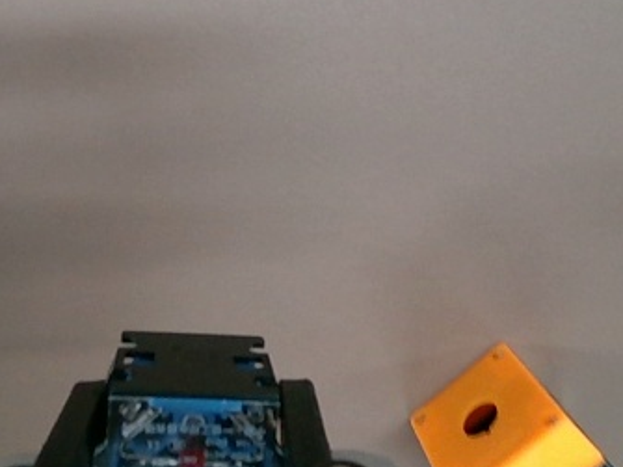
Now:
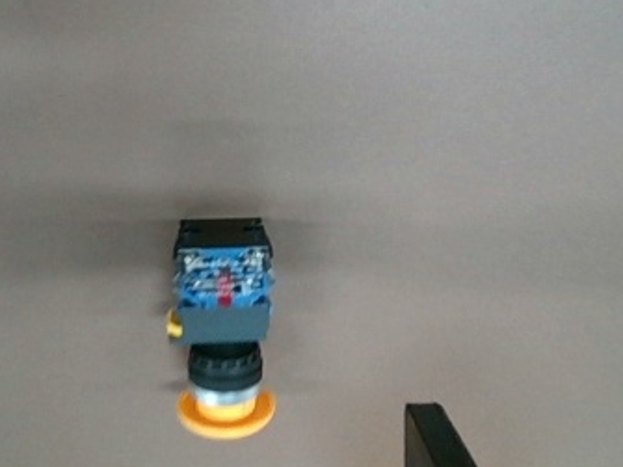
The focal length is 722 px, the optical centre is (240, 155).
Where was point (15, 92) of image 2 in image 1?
[134, 29]
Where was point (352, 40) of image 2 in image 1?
out of view
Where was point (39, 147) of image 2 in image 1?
[153, 70]
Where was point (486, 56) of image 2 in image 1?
out of view
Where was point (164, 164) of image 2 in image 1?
[246, 75]
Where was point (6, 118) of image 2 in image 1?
[128, 49]
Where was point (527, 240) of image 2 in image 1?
[523, 112]
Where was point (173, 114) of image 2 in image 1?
[250, 36]
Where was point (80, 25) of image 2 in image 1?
out of view
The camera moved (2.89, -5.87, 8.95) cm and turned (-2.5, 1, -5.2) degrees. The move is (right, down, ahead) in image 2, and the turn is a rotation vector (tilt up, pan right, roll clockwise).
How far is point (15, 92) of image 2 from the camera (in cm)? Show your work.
Same point in image 1: (134, 29)
Lens distortion: small
Without the rotation = (134, 29) rotated by (2.5, -1, 5.2) degrees = (134, -14)
Parallax in x = 134 - 15 = 119 px
Pixels from centre = 134 - 240 = -106 px
Depth = (focal length * move right - pixels from centre * move ahead) / parallax = (722 * 2.89 - (-106) * 8.95) / 119 = (2086.58 - (-948.7)) / 119 = 3035.28 / 119 = 25.5 cm
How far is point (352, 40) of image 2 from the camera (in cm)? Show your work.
Same point in image 1: out of view, so can't triangulate
Estimated depth: about 25.6 cm
